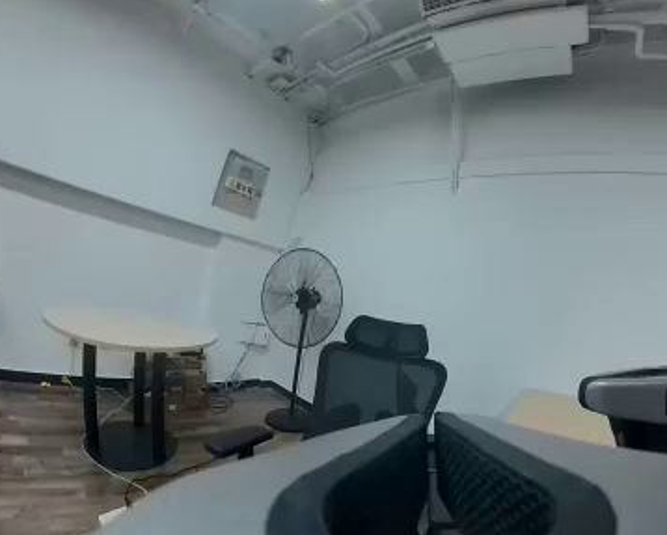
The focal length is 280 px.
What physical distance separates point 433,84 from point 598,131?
4.870 feet

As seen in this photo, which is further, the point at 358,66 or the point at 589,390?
the point at 358,66

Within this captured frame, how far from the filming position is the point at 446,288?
1.781 m

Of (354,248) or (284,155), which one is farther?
(284,155)

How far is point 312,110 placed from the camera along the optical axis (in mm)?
3079

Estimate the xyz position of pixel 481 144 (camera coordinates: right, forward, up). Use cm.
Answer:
(105.1, 178.4, 94.1)

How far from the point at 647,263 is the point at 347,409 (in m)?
1.701

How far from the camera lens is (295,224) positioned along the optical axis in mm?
3119

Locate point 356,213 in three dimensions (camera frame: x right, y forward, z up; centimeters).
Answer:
(20.0, 255.0, 49.1)

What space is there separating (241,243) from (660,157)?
3422 millimetres

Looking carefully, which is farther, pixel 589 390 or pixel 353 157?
pixel 353 157

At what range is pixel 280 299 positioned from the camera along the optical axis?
2.385 m

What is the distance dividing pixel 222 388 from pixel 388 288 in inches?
74.52

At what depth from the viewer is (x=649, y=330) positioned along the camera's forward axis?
83.5 cm

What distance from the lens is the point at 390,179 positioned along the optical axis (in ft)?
7.675

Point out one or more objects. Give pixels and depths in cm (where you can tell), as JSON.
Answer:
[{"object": "standing fan", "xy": [304, 299], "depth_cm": 227.6}, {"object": "round table", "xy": [129, 334]}]

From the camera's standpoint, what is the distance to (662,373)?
4.44 inches

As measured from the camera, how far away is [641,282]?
0.903 m
